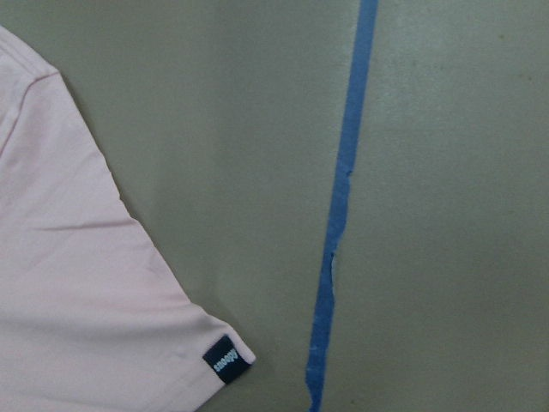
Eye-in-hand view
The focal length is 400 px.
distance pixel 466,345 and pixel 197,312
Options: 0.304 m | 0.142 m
0.142 m
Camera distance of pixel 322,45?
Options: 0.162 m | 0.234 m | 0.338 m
0.234 m
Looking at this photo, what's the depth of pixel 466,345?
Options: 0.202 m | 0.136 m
0.202 m
